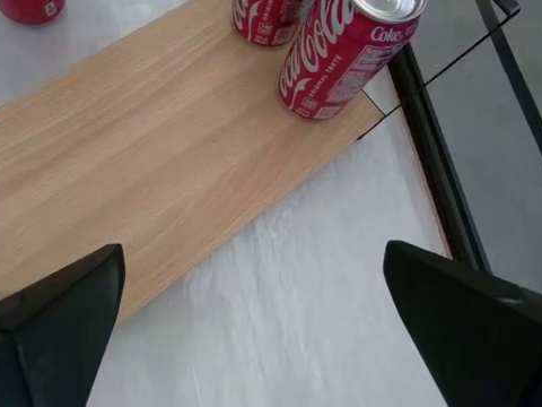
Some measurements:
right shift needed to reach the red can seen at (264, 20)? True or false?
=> True
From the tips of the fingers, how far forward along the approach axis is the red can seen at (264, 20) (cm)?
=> 23.6 centimetres
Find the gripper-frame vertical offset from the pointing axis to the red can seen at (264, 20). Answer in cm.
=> Up by 9.2 centimetres
